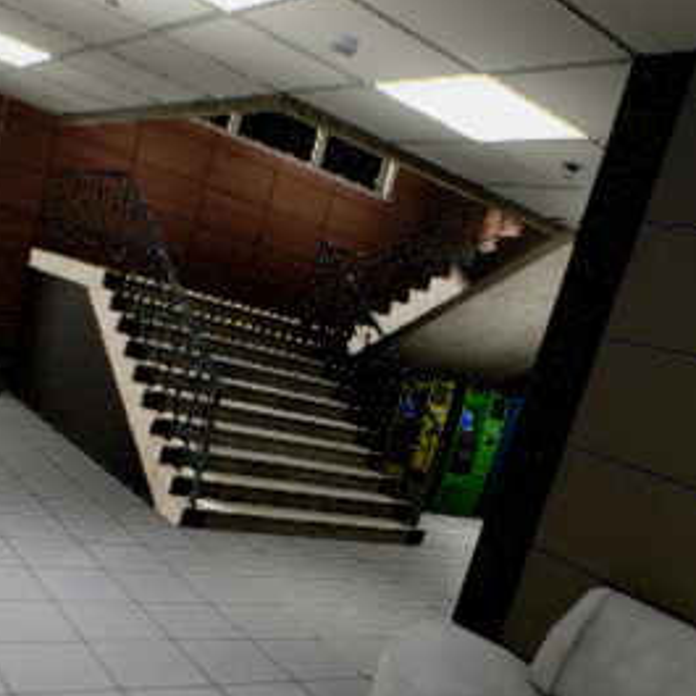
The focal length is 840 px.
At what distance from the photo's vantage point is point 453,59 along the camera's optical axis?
4774 mm

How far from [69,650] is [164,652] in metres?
0.50

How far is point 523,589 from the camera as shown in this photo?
3848 millimetres

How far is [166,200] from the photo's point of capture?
37.3ft

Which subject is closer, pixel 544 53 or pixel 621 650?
pixel 621 650

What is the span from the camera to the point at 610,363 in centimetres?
380

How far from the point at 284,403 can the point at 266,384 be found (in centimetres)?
32

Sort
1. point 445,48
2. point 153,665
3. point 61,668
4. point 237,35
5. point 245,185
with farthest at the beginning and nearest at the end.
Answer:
point 245,185 > point 237,35 > point 445,48 > point 153,665 > point 61,668

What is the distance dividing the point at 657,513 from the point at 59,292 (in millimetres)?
7907

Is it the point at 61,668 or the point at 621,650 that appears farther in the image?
the point at 61,668

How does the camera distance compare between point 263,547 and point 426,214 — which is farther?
point 426,214

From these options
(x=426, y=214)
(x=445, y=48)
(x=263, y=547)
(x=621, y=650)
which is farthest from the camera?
(x=426, y=214)

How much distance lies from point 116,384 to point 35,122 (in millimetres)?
3874

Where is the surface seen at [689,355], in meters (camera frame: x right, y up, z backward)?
(1.38, -0.07, -3.53)

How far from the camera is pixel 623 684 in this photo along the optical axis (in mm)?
3076

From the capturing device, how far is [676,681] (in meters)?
2.97

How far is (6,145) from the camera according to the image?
33.2 ft

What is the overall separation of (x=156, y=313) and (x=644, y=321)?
5.85 m

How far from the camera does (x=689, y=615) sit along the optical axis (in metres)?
3.23

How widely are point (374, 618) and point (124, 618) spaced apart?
6.15ft

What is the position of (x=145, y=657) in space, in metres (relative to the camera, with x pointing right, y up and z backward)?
(-1.02, -1.58, -3.99)

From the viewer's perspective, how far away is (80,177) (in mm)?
10661

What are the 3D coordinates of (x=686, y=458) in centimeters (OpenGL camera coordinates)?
(136, -47, -341)
